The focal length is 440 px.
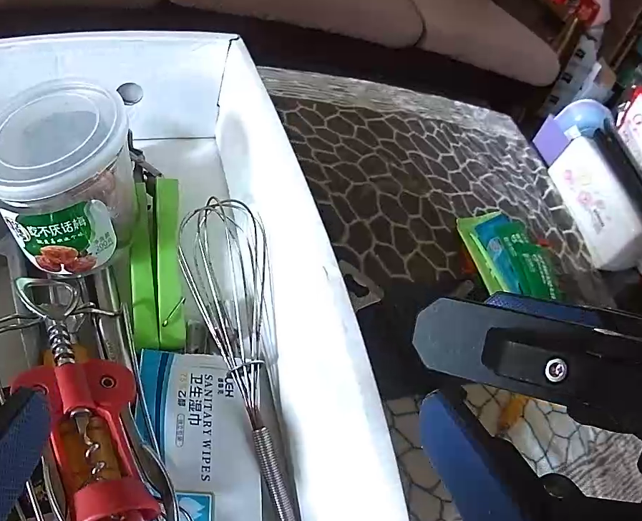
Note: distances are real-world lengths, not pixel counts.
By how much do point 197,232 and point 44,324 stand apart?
12.5cm

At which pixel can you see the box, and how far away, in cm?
(280,148), 23.3 cm

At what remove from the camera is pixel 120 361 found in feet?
0.733

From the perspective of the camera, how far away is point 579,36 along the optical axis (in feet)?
4.010

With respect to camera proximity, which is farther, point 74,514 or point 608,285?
point 608,285

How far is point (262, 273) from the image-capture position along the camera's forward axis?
0.267m

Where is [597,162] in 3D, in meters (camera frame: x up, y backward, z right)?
(0.128, -0.498, 0.379)

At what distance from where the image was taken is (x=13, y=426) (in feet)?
0.248

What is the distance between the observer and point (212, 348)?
0.256 meters

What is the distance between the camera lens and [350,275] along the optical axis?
344 mm

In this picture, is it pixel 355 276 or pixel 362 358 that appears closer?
pixel 362 358

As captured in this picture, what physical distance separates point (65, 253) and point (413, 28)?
1.040 metres

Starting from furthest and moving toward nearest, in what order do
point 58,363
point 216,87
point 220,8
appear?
point 220,8 > point 216,87 > point 58,363

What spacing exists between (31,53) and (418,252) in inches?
13.88

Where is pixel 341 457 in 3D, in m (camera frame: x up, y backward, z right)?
(-0.084, -0.177, 0.012)

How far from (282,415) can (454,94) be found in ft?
4.037

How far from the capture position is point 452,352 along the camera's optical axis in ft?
0.350

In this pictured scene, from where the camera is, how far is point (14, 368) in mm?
196
